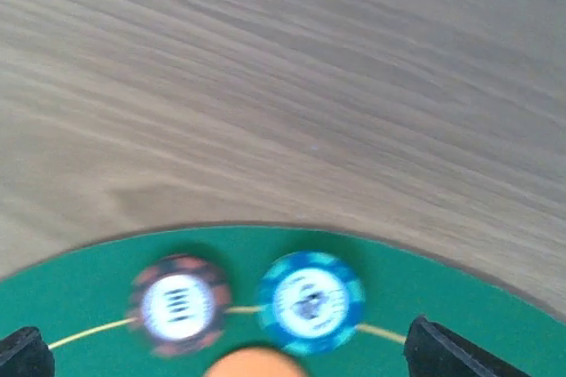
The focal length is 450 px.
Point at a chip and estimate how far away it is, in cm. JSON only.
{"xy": [310, 291], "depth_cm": 17.9}
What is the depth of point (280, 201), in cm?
19.9
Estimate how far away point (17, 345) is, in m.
0.084
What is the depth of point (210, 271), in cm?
18.8
